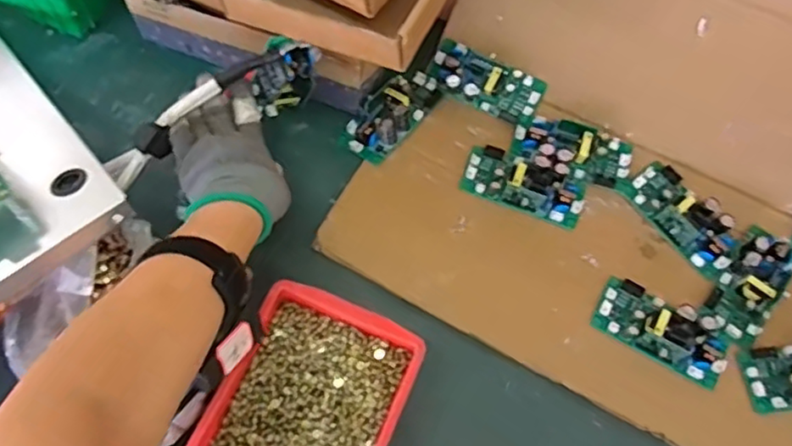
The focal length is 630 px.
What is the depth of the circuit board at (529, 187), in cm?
61.8
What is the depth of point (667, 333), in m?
0.553
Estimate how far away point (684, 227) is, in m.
0.601
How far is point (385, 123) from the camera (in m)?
0.626
